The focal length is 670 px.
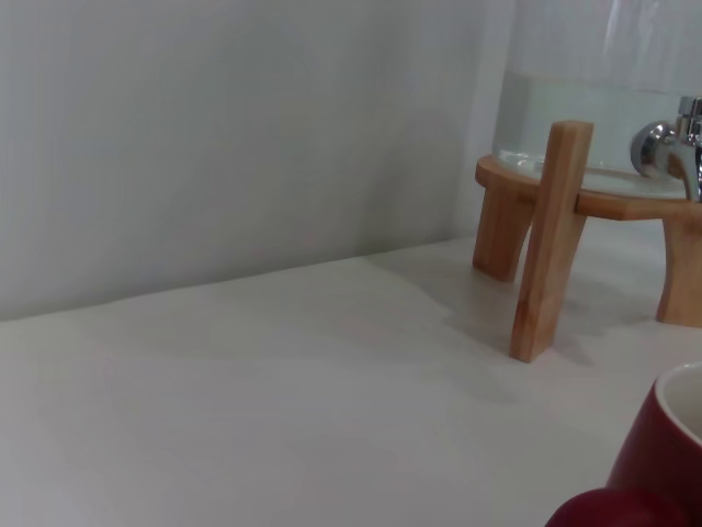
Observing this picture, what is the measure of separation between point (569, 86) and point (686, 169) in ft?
0.292

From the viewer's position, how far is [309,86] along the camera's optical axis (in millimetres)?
486

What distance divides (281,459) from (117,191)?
21.7 centimetres

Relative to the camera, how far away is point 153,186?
1.426 feet

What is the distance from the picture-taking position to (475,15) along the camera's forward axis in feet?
1.868

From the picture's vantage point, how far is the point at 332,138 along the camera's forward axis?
51.5 cm

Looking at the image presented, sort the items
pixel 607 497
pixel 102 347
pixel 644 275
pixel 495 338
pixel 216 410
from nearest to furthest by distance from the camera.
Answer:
pixel 607 497 → pixel 216 410 → pixel 102 347 → pixel 495 338 → pixel 644 275

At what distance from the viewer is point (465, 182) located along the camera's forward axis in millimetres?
632

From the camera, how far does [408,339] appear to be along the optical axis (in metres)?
0.419

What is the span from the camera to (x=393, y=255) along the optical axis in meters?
0.575

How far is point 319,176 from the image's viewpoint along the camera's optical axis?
1.704 ft

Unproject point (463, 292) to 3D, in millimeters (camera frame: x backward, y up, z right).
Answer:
(-506, -20, 91)

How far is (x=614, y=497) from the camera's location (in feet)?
0.578

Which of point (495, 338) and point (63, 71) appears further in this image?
point (495, 338)

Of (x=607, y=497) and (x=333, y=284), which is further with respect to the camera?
(x=333, y=284)

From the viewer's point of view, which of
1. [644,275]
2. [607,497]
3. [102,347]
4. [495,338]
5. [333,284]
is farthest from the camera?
[644,275]

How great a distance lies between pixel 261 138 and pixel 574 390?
0.265 m

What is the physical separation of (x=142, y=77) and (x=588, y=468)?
32.7 cm

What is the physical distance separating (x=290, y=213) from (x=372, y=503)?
282 millimetres

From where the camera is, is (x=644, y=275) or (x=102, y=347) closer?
(x=102, y=347)

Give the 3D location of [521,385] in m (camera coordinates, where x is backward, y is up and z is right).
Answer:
(-0.377, -0.067, 0.100)

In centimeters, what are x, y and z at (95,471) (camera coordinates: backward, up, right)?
(-27.5, -8.3, -10.1)

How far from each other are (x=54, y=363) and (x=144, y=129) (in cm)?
15.4
